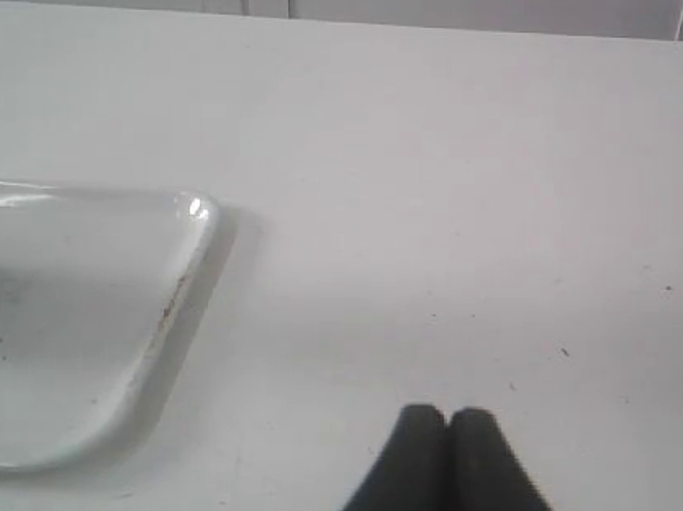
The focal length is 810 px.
Am I, at my fingertips, closer than 60 centimeters to the tray at [123, 356]? Yes or no?
Yes.

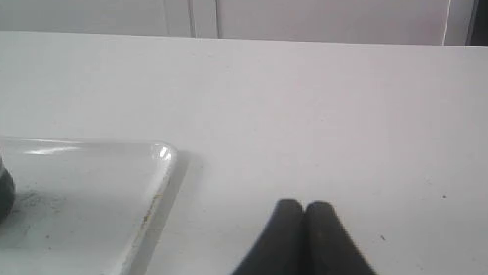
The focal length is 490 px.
Am I, at my fingertips, closer than 20 centimeters to the tray at [108, 228]? Yes or no?
No.

